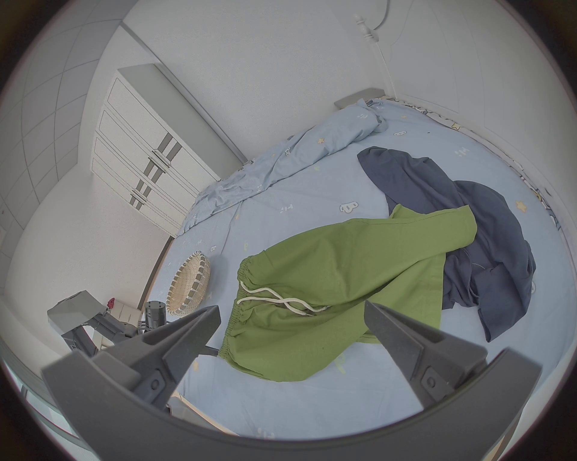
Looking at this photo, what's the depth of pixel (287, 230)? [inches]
19.0in from the camera.
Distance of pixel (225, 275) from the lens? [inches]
Maybe 20.5in.
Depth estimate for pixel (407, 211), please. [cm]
Estimated at 29.1cm.
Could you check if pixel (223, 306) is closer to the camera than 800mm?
Yes.
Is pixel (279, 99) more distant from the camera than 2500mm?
No.
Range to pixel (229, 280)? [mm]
I'd estimate 492mm.
